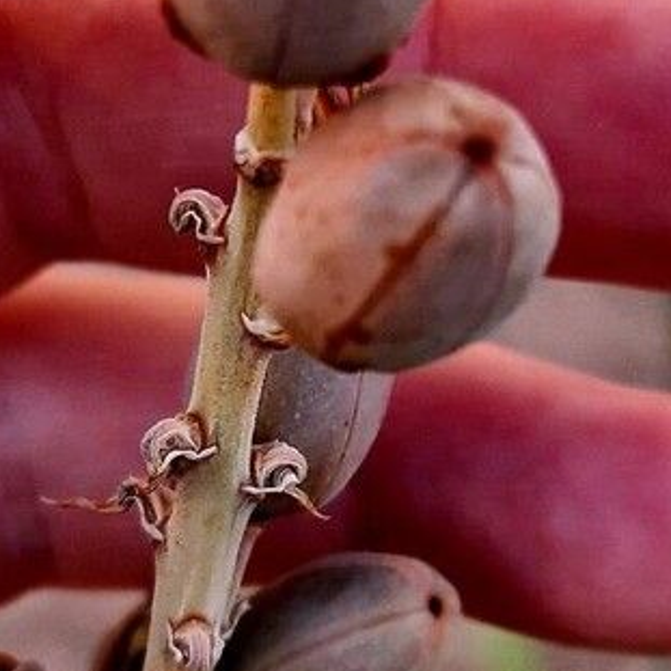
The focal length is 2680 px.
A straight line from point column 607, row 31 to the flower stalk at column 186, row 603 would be 66 millimeters long.
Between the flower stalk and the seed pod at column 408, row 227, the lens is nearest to the seed pod.
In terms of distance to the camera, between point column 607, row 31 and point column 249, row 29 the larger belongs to point column 607, row 31.
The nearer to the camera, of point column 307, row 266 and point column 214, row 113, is point column 307, row 266.
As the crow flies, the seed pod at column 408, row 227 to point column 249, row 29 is 14 millimeters.
